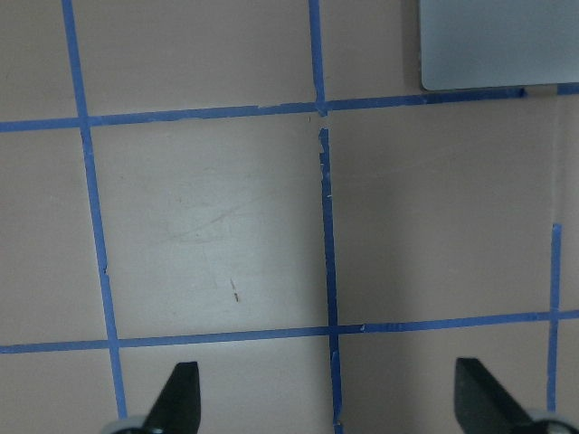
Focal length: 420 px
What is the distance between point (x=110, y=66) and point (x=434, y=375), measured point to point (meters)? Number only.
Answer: 0.461
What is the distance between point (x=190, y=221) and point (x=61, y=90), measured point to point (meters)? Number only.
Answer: 0.176
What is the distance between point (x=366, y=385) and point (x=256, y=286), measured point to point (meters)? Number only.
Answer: 0.165
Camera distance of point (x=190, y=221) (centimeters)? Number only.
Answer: 42.6
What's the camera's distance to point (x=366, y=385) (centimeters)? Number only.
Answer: 45.9
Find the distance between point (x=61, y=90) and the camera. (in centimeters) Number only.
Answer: 40.3
